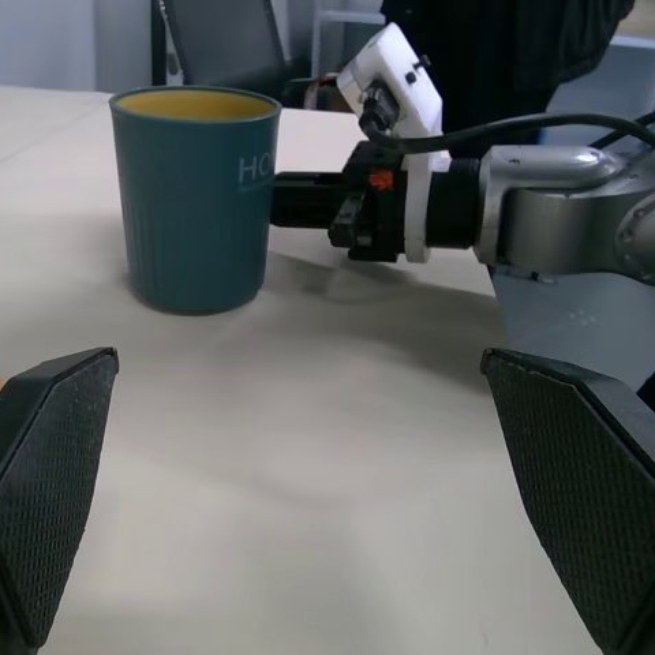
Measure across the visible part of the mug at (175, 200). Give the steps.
Physical span ≈ 7.3 cm
Edges: (122, 200), (272, 200)
Apparent span = 272 − 122 = 150 px
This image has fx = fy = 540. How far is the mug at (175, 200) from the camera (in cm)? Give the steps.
Distance = focal length × physical span ÷ apparent span = 540 × 7.3 ÷ 150 = 26.3 cm
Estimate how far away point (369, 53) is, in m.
0.24
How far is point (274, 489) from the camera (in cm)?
19.1
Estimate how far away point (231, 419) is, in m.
0.22
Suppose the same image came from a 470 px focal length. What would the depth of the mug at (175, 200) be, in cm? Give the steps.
Distance = focal length × physical span ÷ apparent span = 470 × 7.3 ÷ 150 = 22.9 cm
